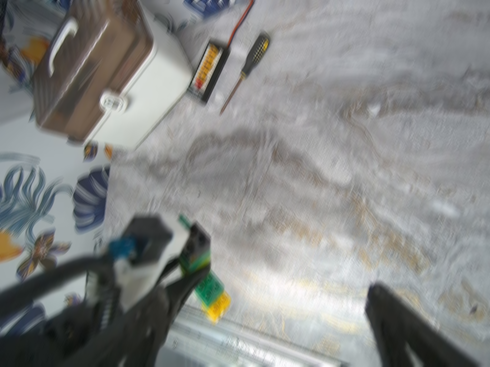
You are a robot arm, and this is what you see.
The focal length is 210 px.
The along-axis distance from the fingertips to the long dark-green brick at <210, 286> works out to 5.6 inches.
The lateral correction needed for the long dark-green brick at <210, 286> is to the left.
